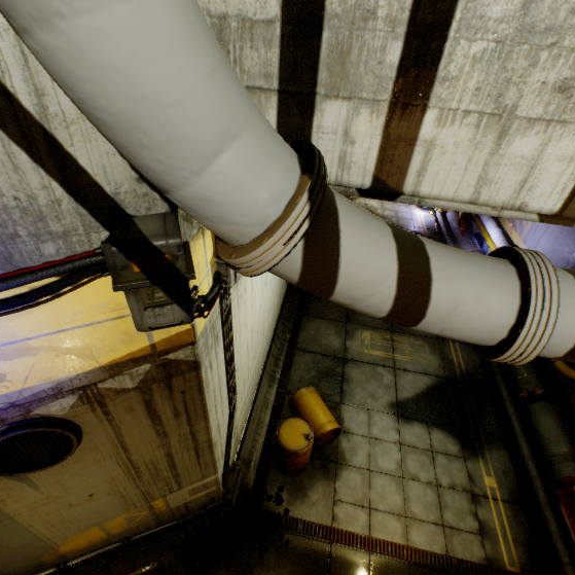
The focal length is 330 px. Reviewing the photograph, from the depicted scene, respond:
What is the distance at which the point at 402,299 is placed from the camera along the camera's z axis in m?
1.61

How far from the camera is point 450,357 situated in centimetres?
1030

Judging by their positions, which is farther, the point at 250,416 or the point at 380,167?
the point at 250,416

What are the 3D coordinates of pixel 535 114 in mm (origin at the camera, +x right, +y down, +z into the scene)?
(1197, -836, 1542)

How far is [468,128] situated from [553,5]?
0.52 meters

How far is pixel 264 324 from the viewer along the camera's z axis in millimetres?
7676

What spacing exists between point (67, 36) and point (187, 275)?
1.64 meters

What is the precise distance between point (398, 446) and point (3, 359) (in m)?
8.08

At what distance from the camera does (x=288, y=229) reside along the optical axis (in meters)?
1.23

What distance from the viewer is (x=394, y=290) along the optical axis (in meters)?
1.58

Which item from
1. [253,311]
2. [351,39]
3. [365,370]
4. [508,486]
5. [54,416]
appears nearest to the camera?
[351,39]

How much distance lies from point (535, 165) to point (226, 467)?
20.4ft

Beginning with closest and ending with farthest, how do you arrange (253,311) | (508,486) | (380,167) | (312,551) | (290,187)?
1. (290,187)
2. (380,167)
3. (253,311)
4. (312,551)
5. (508,486)

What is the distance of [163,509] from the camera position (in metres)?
5.53

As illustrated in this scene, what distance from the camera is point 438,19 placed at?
1.39 m

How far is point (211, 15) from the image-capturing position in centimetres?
153

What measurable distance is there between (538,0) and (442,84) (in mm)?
426

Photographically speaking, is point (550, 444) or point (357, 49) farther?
point (550, 444)

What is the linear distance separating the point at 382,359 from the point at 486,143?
29.9 ft

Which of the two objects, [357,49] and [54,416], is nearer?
[357,49]

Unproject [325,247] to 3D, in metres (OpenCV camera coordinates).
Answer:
(0.16, -0.18, 1.41)

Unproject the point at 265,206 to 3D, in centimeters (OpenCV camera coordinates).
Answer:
(-8, -31, 122)

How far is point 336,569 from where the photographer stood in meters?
6.38
